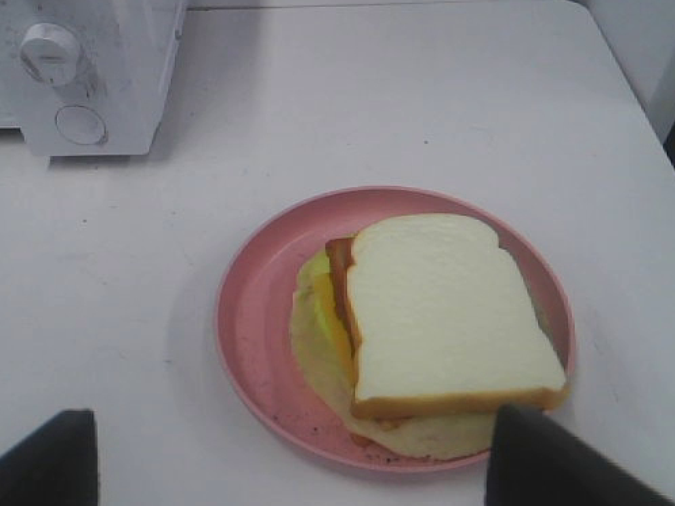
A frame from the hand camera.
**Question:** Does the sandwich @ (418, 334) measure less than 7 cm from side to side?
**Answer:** nope

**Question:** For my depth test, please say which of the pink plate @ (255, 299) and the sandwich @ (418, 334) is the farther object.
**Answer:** I'd go with the pink plate.

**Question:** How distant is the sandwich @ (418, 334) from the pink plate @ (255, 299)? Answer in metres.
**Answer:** Straight line: 0.119 m.

